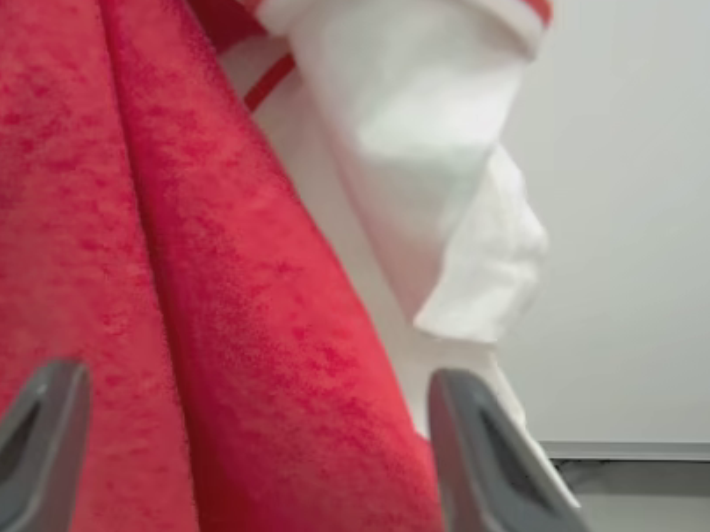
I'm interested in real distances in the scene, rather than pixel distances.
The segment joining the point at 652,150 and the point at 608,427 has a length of 26.7 cm.
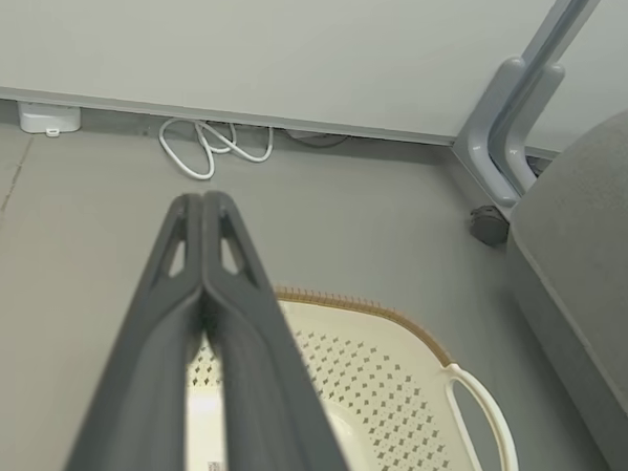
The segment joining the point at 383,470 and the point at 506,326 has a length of 32.5 cm.
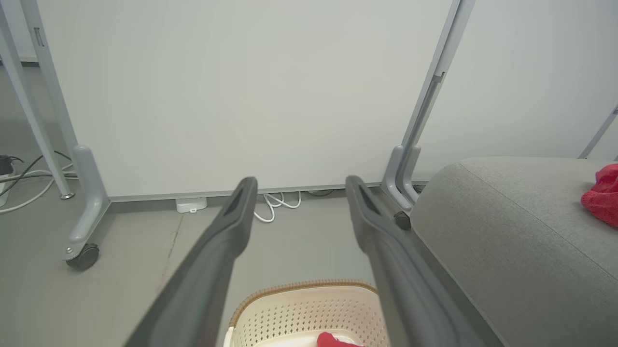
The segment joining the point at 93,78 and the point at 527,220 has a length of 92.8 cm.
